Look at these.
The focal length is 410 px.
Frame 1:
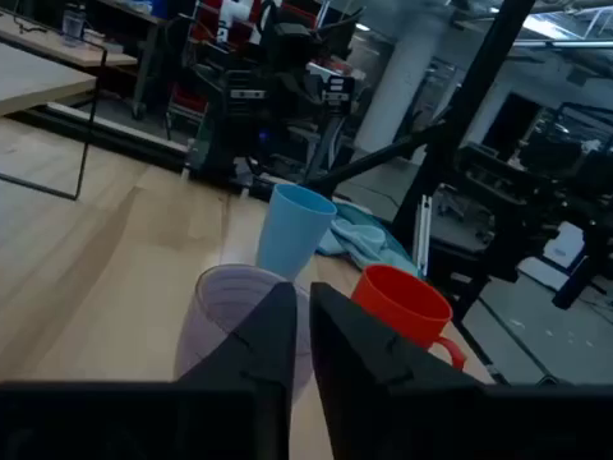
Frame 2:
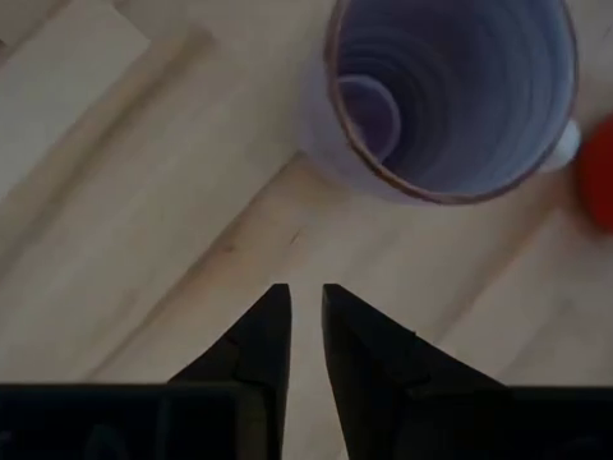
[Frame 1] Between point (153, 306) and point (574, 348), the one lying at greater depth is point (574, 348).
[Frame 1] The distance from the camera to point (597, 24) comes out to 425 cm.
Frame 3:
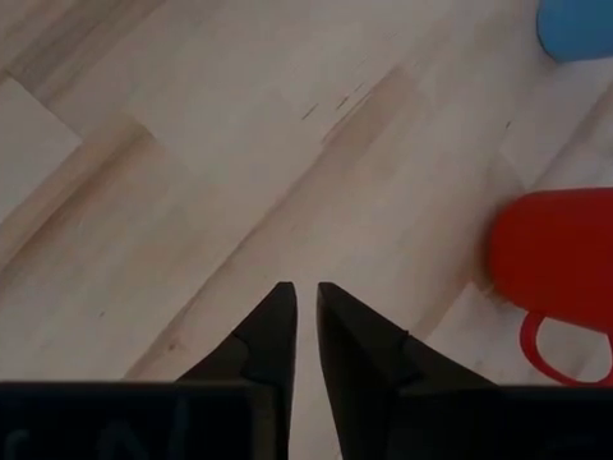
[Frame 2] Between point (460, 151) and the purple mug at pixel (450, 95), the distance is 3 cm.
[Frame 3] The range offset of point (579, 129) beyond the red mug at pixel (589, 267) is 10 cm.
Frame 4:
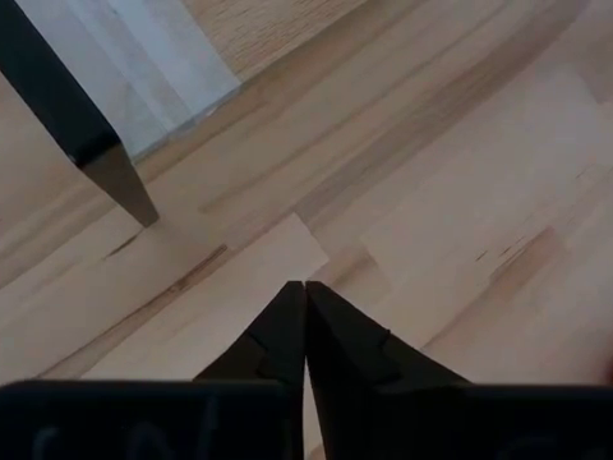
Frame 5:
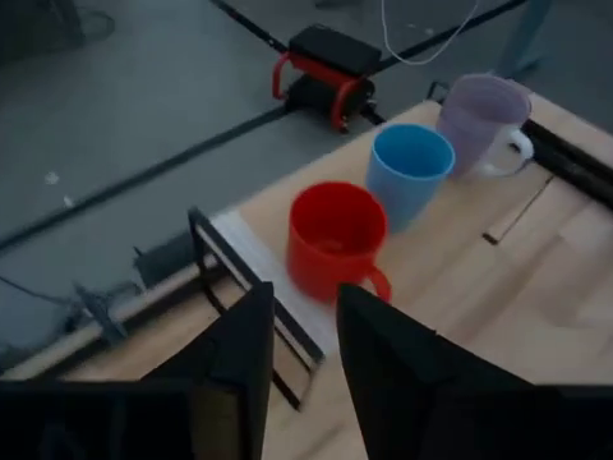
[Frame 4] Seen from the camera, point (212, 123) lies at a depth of 27 cm.
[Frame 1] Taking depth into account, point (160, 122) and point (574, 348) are 408 cm apart.
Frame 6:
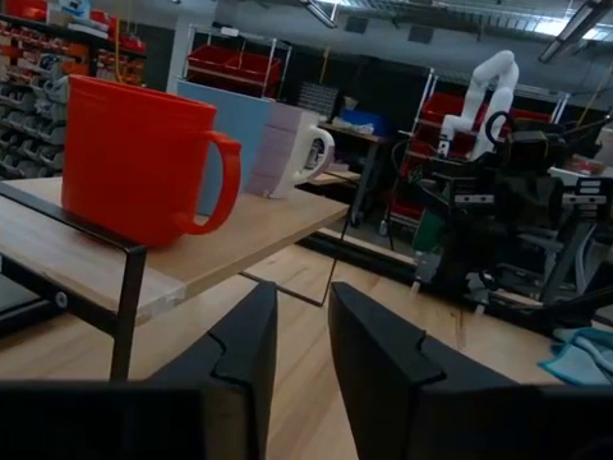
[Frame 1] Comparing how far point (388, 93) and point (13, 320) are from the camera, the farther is point (388, 93).
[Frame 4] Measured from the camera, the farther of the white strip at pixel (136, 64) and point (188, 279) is point (188, 279).
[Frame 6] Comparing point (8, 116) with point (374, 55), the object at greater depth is point (374, 55).
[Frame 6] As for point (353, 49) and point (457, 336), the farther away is point (353, 49).
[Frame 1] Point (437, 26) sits 461 cm from the camera.
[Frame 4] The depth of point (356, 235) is 30 cm.
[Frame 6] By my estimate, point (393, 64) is 471 cm from the camera.
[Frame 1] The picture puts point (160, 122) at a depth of 417 cm.
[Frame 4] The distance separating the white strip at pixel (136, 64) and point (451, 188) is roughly 26 cm.
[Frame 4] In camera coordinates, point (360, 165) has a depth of 30 cm.
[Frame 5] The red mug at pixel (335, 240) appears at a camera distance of 42 cm.
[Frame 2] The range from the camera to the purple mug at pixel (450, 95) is 19 cm.
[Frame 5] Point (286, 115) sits 202 cm from the camera.
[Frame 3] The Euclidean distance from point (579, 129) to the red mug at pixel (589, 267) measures 15 cm.
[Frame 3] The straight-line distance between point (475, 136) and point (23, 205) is 27 cm.
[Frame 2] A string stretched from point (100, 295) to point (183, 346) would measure 5 cm.
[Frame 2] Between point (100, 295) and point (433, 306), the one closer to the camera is point (100, 295).
